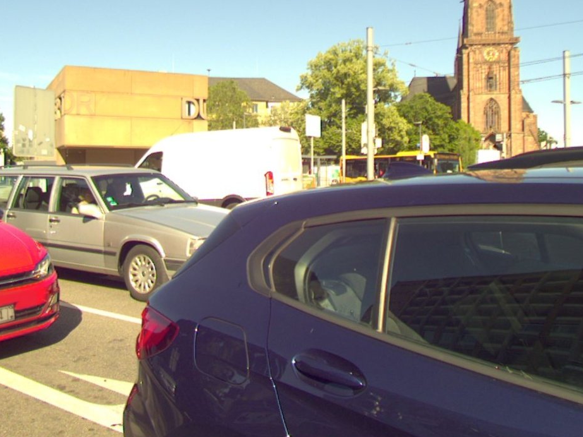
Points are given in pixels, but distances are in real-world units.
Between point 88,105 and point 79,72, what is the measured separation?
1.93m

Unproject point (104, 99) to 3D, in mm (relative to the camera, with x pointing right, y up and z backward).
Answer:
(-11354, 7025, -36984)

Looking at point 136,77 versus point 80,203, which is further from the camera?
point 136,77

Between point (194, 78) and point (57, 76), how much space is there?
889 cm

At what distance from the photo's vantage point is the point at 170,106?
39.0 metres

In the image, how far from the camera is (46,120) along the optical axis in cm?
1460

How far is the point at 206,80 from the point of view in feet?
131

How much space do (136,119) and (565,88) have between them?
23672 millimetres

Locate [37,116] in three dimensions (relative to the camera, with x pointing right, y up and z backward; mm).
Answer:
(-6058, 2365, -14403)

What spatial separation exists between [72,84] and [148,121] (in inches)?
199

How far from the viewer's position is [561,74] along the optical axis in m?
31.0

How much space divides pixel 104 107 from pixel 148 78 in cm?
331

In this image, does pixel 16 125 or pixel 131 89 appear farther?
pixel 131 89

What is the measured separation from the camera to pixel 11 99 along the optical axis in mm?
13588

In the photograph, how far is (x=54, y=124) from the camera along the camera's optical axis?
48.8 feet

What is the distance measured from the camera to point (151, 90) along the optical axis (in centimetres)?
3831

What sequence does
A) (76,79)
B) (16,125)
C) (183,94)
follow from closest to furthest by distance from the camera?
1. (16,125)
2. (76,79)
3. (183,94)

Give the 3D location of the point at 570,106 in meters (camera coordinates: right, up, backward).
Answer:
(13.34, 5.34, -31.32)

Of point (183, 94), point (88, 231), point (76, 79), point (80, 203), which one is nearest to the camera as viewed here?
point (88, 231)

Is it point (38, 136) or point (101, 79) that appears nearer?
point (38, 136)

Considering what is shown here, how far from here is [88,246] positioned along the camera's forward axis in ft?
23.4

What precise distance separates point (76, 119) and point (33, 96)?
76.2ft

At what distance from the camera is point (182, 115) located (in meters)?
39.4
